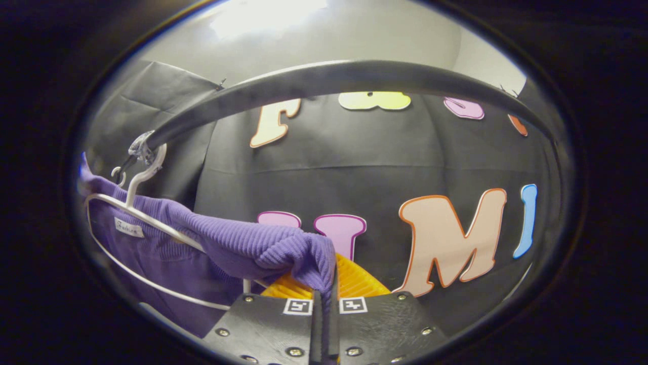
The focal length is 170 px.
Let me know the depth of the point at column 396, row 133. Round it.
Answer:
That's 38 centimeters.
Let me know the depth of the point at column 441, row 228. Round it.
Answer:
That's 27 centimeters.
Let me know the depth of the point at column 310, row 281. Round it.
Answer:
That's 9 centimeters.
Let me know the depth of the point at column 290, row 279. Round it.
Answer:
That's 9 centimeters.
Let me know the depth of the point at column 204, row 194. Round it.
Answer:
That's 49 centimeters.
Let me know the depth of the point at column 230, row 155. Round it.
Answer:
That's 54 centimeters.
